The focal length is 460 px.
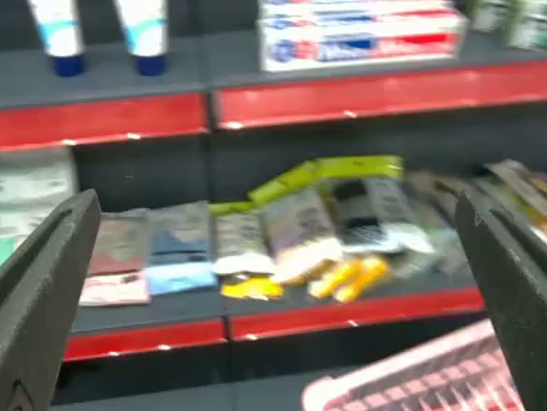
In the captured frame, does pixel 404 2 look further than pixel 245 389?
No

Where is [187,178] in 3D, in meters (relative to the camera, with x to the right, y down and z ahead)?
(-0.182, -0.055, 0.942)

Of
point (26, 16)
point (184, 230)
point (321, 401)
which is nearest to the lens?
point (321, 401)

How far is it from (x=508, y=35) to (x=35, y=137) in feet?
1.763

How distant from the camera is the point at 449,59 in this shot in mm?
524

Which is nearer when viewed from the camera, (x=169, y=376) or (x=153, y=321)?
(x=153, y=321)

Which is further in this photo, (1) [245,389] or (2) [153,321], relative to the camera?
(1) [245,389]

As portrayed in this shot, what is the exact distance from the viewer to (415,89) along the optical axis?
0.513 meters

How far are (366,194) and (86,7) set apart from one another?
0.543 meters

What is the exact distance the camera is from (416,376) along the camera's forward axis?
50.5cm

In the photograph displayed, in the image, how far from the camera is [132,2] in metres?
0.449

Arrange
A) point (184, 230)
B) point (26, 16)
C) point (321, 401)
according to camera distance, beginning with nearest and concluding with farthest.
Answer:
point (321, 401) → point (26, 16) → point (184, 230)

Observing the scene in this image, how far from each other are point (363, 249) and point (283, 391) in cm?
49.5

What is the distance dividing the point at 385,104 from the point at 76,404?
37.76 inches

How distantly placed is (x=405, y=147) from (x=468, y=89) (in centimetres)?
44.1

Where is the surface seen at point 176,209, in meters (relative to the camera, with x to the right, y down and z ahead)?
(-0.196, 0.009, 0.900)

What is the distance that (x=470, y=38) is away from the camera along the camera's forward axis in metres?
0.572

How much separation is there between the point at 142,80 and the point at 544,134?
0.870 metres

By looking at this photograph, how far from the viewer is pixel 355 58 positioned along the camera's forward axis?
0.512m

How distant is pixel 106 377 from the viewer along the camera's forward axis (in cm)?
102.0

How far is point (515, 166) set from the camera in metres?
1.004

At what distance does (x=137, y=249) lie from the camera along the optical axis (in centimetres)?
81.3

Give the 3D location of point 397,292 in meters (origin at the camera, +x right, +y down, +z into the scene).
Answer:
(0.203, 0.147, 0.794)
